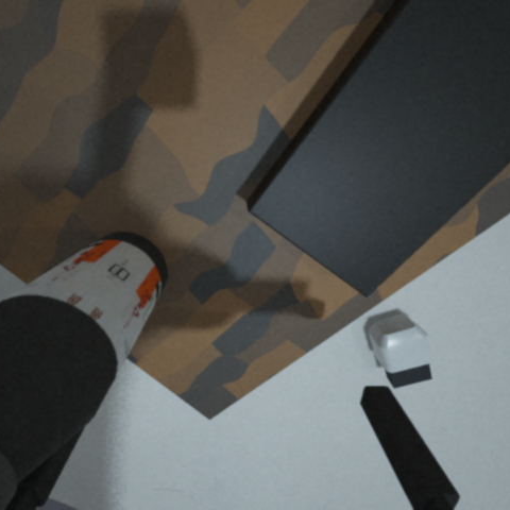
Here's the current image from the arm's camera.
Using the camera on my hand, how far up or down is the bottle from where I point? (in centimetres) Tell me briefly. Answer: Just 4.2 cm up.
need to line up on the box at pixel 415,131, how much each way
(in centimetres) Answer in a sentence. Answer: It needs 6.8 cm right and 9.7 cm up.
the move, not forward, that aims the claw at pixel 14,31? (in centimetres) Answer in a sentence. Answer: Slide 9.2 cm left and 13.7 cm up.
Is the plug right of the gripper or left of it? Answer in a sentence. Answer: I'd say right.
how much further forward from the gripper tips to the box
(in centimetres) Tell me briefly. Answer: Approximately 3.1 cm.
Align with the bottle: left or right? Answer in a sentence. Answer: It's left for the bottle.
With respect to the gripper, is pixel 289,162 located on the left or on the right? Tell me briefly. Answer: Going by the photo, right.
